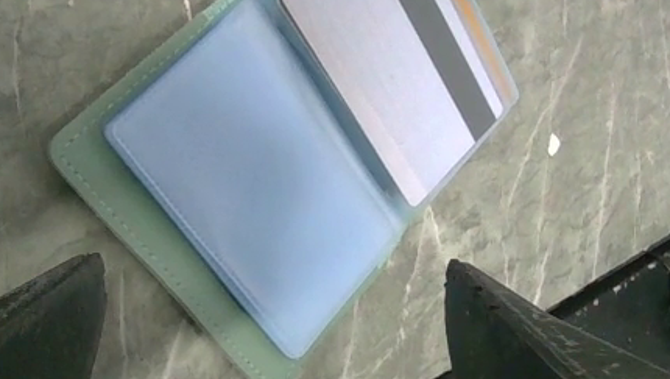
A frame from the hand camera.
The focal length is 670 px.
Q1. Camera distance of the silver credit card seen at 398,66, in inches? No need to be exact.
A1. 9 inches

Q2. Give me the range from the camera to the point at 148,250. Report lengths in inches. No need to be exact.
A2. 7 inches

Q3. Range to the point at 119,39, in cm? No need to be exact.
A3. 18 centimeters

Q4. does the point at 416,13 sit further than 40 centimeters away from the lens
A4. no

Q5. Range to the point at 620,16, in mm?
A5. 343 millimeters

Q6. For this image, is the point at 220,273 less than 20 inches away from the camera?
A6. yes

